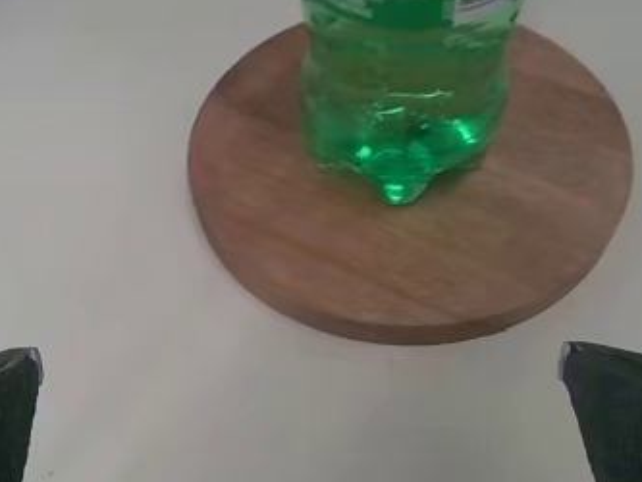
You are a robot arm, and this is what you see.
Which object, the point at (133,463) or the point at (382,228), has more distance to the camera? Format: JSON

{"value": "point at (382,228)"}

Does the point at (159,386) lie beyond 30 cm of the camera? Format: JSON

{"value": false}

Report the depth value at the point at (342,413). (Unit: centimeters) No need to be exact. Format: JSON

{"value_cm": 20}

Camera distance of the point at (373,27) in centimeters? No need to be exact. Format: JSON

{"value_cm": 19}

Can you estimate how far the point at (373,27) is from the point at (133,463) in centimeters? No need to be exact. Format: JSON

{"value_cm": 13}

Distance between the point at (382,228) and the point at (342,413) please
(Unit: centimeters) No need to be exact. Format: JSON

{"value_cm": 6}

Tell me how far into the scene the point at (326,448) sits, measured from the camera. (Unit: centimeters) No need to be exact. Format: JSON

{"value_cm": 20}

